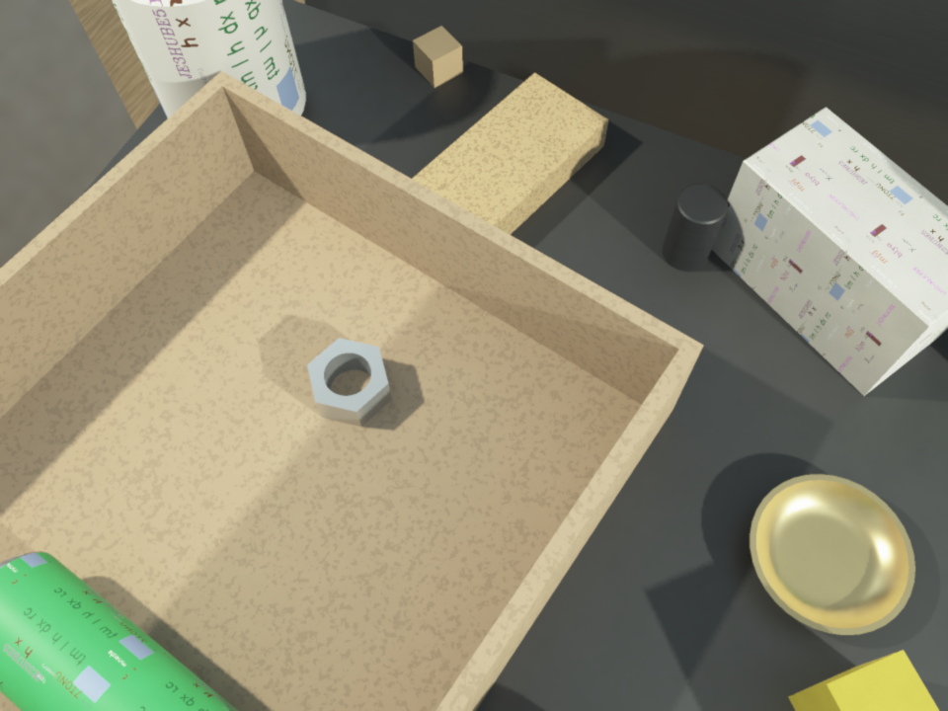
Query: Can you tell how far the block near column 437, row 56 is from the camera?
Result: 0.551 meters
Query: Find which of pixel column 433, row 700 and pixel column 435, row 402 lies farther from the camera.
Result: pixel column 435, row 402
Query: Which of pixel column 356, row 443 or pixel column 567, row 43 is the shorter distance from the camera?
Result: pixel column 356, row 443
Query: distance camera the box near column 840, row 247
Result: 0.415 meters
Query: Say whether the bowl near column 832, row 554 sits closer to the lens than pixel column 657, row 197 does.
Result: yep
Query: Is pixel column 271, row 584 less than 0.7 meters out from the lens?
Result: yep
